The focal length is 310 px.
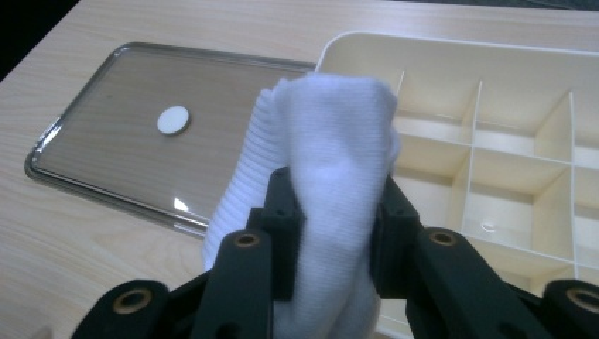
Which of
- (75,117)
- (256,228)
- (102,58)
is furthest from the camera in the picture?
(102,58)

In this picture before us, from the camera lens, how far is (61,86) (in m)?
0.39

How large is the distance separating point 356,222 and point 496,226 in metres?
0.20

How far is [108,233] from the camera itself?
0.913 feet

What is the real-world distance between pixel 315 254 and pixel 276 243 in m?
0.01

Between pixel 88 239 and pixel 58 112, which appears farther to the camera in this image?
pixel 58 112

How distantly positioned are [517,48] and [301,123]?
0.648 feet

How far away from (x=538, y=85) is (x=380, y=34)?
4.70 inches

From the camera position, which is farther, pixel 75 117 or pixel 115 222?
pixel 75 117

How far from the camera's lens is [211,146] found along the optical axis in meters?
0.30

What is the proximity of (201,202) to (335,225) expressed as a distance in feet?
0.72

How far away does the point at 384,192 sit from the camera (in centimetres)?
8.6

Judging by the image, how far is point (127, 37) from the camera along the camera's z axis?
1.361ft

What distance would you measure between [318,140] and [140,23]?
1.479ft

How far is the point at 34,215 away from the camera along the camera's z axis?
302 millimetres

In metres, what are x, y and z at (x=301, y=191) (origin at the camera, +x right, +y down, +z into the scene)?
(0.001, 0.006, 0.086)

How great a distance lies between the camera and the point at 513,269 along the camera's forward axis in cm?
19.7

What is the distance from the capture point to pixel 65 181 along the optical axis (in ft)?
1.03

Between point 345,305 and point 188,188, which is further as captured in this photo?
point 188,188

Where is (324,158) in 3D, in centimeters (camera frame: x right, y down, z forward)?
(0.7, -0.3, 8.7)

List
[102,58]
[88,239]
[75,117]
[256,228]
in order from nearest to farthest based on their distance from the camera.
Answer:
[256,228] < [88,239] < [75,117] < [102,58]

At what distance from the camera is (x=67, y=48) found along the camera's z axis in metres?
0.43

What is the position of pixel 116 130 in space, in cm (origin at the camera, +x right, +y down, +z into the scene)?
(-20.1, -4.3, 33.6)
